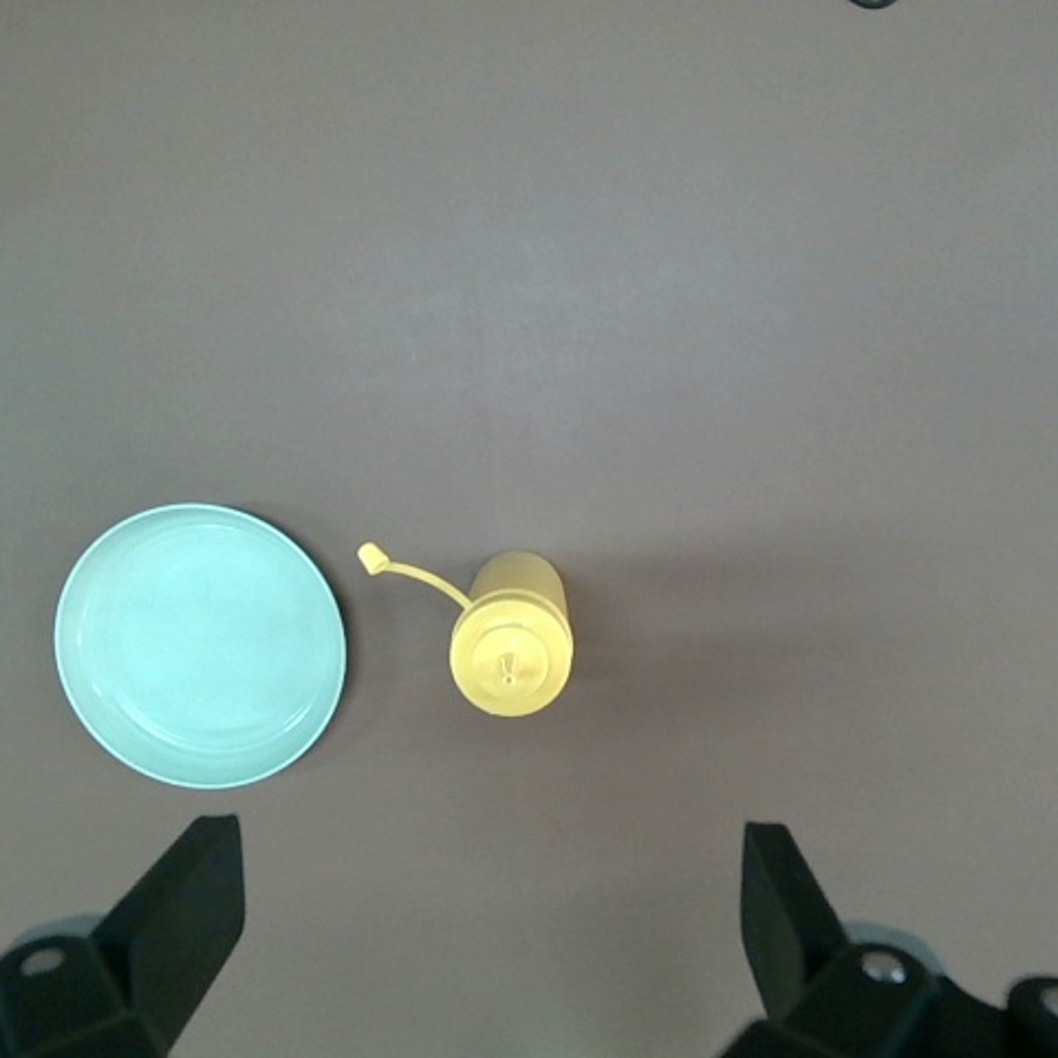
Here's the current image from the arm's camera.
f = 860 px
Operator: Of the yellow squeeze bottle near x=510, y=651 and the blue plate near x=201, y=633, which one is farther from the camera?
Robot: The blue plate
Operator: Quick one: is the blue plate near x=201, y=633 under 40 centimetres wide? Answer yes or no.
Robot: Yes
Operator: What's the spatial distance between the blue plate near x=201, y=633 and the yellow squeeze bottle near x=510, y=651? Write numbers in words.
Robot: Twenty-eight centimetres
